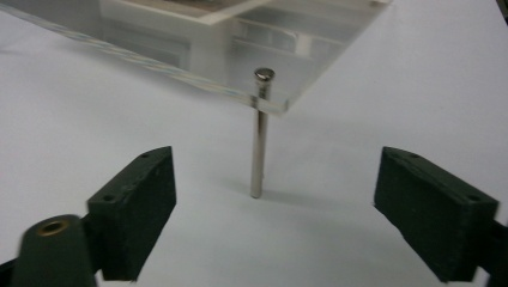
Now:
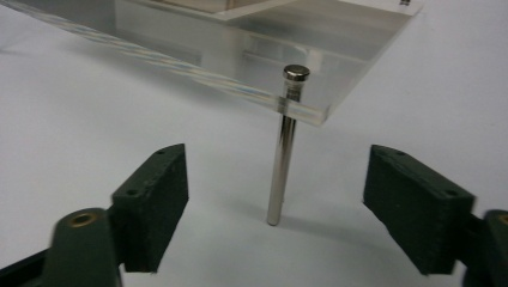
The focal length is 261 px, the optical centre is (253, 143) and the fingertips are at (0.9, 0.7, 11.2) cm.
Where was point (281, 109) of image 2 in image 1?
[254, 105]
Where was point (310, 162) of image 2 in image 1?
[288, 143]
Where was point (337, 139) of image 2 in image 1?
[311, 123]
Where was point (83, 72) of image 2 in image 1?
[81, 70]
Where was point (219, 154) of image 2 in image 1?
[208, 141]
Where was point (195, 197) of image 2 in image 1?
[184, 179]
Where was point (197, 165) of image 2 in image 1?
[188, 152]
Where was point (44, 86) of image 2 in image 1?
[47, 85]
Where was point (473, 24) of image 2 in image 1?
[437, 16]
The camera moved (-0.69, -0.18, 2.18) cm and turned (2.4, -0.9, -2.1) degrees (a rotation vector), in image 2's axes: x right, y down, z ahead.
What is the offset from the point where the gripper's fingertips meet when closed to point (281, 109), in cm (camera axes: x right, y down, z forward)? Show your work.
Match in image 1: (254, 105)
Lens distortion: small
With the camera's turn undone = (254, 105) rotated by (-2.4, 0.9, 2.1) degrees = (259, 116)
Shift in x = 259 − 281 = -22 px
Pixels from centre = 259 − 253 = 6 px
Depth = (focal length × move right − pixels from centre × move ahead) / shift = (261 × (-0.69) − 6 × 2.18) / (-22) = (-180.09 − 13.08) / (-22) = -193.17 / (-22) = 8.8 cm
Right of the camera = (x − centre x) × depth / focal length = (281 − 253) × 8.8 / 261 = 0.9 cm
Down from the camera = (y − centre y) × depth / focal length = (109 − 143) × 8.8 / 261 = -1.1 cm
Offset = (right, down, depth) − fingertips = (0.9, -1.1, 8.8) − (0.9, 0.7, 11.2) = (0.0, -1.8, -2.4) cm
Would the fingertips close on that exact spot? no
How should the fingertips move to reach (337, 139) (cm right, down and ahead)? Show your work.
Match in image 1: (311, 123)
Lens distortion: small
With the camera's turn undone = (311, 123) rotated by (-2.4, 0.9, 2.1) degrees = (316, 136)
Shift in x = 316 − 337 = -21 px
Pixels from centre = 316 − 253 = 63 px
Depth = (focal length × move right − pixels from centre × move ahead) / shift = (261 × (-0.69) − 63 × 2.18) / (-21) = (-180.09 − 137.34) / (-21) = -317.43 / (-21) = 15.1 cm
Right of the camera = (x − centre x) × depth / focal length = (337 − 253) × 15.1 / 261 = 4.9 cm
Down from the camera = (y − centre y) × depth / focal length = (139 − 143) × 15.1 / 261 = -0.2 cm
Offset = (right, down, depth) − fingertips = (4.9, -0.2, 15.1) − (0.9, 0.7, 11.2) = (4.0, -0.9, 3.9) cm
Would the fingertips close on that exact spot? no
